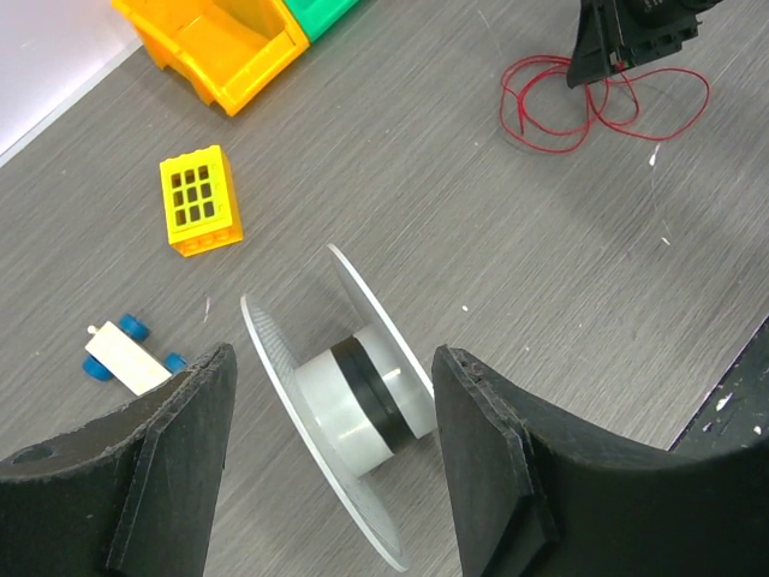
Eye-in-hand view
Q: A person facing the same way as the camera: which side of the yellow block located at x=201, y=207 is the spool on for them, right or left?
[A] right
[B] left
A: [A]
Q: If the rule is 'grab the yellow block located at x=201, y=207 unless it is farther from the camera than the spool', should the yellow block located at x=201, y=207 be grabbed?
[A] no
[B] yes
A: [A]
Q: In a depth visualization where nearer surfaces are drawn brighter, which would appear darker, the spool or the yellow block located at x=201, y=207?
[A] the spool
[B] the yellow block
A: [B]
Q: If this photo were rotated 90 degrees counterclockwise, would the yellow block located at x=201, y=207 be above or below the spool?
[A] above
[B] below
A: [B]
